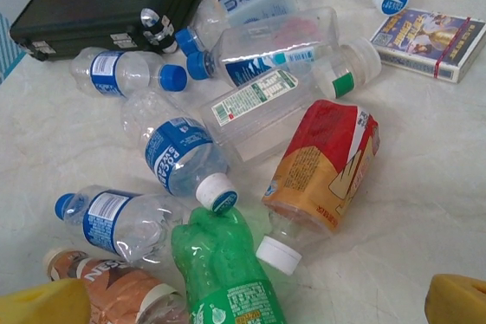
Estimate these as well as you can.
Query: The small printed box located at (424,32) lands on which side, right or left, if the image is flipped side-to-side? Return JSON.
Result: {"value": "left"}
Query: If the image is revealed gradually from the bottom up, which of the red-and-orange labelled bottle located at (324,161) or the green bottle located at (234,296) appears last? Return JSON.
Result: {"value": "the red-and-orange labelled bottle"}
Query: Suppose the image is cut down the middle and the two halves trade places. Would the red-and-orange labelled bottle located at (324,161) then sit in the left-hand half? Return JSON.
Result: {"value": "yes"}
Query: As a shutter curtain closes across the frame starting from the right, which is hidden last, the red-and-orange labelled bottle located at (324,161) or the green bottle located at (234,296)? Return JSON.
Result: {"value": "the green bottle"}
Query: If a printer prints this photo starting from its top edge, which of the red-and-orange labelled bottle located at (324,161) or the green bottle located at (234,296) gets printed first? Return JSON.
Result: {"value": "the red-and-orange labelled bottle"}
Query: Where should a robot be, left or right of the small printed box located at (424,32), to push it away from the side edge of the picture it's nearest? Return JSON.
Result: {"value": "right"}
